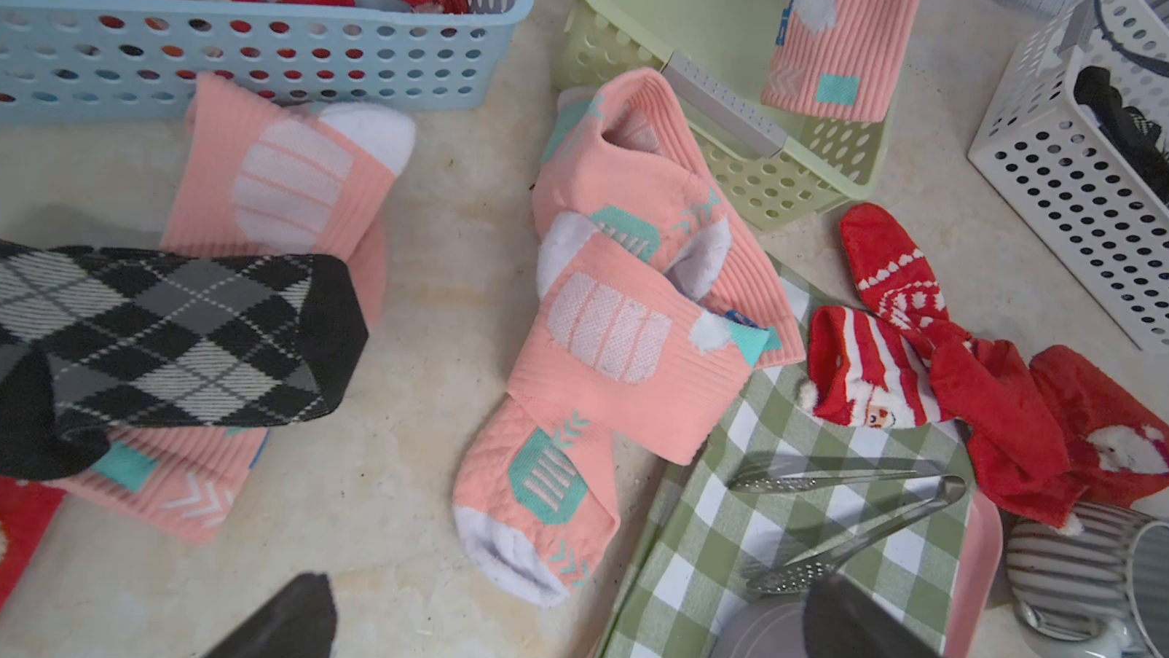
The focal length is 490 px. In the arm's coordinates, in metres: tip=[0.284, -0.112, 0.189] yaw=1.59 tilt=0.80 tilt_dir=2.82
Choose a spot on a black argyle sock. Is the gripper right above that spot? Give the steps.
Black argyle sock: pixel (127, 333)
Spot straight below the gripper: (444, 509)
Error right in the image ≈ -0.139 m
Error up in the image ≈ 0.072 m
Image right, in the arm's axes = (cos(yaw), sin(yaw)) = (cos(1.59), sin(1.59)) = (-0.019, 1.000)
Image up, in the arm's axes = (-sin(yaw), cos(yaw)) = (-1.000, -0.019)
Move = error right × image right + error up × image up = -0.139 × (-0.019, 1.000) + 0.072 × (-1.000, -0.019) = (-0.069, -0.140) m
New position = tip + move = (0.284, -0.112) + (-0.069, -0.140) = (0.215, -0.252) m
Distance to move = √((-0.069)² + (-0.140)²) = 0.156 m
Lined up (within 0.02 m)? 0.156 ≥ 0.02, so no
